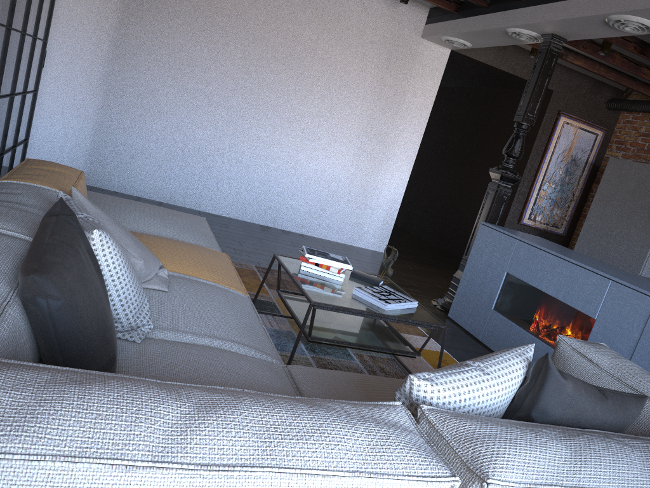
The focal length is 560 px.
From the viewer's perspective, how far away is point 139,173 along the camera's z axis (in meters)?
5.63

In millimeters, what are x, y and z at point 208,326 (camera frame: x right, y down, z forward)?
(-397, 270, 1920)

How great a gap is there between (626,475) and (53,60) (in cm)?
547

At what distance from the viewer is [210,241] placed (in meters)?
3.29

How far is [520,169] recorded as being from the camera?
23.2 feet

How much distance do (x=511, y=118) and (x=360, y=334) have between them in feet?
18.0

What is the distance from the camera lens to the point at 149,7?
17.2 feet

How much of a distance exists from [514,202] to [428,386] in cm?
629

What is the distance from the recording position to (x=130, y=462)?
796mm

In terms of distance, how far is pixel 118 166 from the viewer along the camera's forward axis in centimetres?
555

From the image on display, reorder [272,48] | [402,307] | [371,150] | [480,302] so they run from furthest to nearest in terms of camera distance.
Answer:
[371,150], [272,48], [480,302], [402,307]

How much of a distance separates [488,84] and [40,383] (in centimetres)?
786

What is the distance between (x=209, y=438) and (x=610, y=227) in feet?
20.5

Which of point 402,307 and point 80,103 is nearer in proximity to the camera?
point 402,307

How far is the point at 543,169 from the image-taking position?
7.04 metres

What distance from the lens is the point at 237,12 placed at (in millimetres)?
5492

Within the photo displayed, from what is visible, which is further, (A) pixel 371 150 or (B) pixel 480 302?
(A) pixel 371 150

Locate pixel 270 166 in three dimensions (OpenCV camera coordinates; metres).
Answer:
(-0.59, -0.86, 6.02)

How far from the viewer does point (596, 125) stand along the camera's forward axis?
7.09 metres

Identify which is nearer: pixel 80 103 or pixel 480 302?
pixel 480 302

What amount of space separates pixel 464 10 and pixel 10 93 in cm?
402

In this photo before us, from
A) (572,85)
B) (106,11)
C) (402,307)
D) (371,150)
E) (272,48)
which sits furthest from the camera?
(572,85)

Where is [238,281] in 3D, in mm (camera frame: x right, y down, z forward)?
(-414, 160, 2689)
